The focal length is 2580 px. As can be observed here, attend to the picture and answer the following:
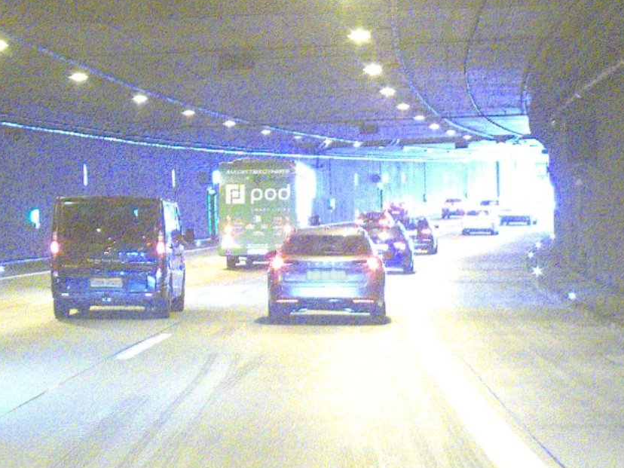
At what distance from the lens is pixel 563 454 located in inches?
679

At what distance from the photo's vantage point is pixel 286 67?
6173cm

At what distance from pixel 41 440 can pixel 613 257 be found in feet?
131

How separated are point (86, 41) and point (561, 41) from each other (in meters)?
10.8

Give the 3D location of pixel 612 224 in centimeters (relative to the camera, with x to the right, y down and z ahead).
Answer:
(648, -21, 5570)

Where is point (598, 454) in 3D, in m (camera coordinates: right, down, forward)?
(1.92, 1.47, 17.23)

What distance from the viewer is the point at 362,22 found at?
1884 inches

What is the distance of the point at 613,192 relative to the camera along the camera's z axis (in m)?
56.6

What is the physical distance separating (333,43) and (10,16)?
39.8ft

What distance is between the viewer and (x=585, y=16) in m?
48.4

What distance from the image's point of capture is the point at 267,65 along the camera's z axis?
55.3m

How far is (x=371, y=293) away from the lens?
3799 centimetres

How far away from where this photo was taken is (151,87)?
225 feet

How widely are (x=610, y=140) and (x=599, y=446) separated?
115 ft

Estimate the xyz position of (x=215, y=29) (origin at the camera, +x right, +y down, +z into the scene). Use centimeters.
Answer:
(-182, -381, 4865)

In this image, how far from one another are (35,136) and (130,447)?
59.9 meters

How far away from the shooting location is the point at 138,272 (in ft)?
130
